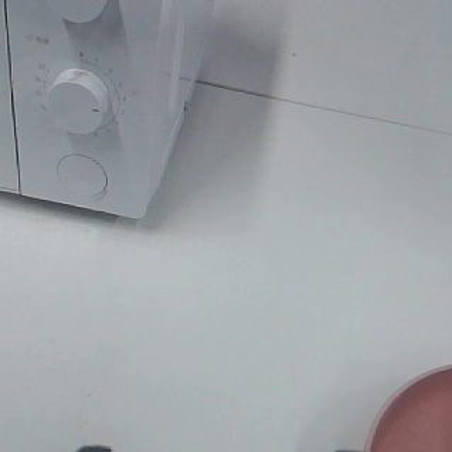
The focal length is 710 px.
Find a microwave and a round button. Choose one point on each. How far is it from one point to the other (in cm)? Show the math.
Microwave: pixel (51, 99), depth: about 43.7 cm
Round button: pixel (82, 176), depth: about 49.9 cm
Difference in the image plane: about 3.5 cm
Depth difference = 49.9 - 43.7 = 6.2 cm
Total distance = sqrt(difference in the image plane^2 + depth difference^2) = sqrt(3.5^2 + 6.2^2) = 7.1 cm
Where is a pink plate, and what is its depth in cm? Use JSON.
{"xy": [422, 442], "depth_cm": 42.6}
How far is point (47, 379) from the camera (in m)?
0.433
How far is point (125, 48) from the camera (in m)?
0.425
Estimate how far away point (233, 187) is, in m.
0.577
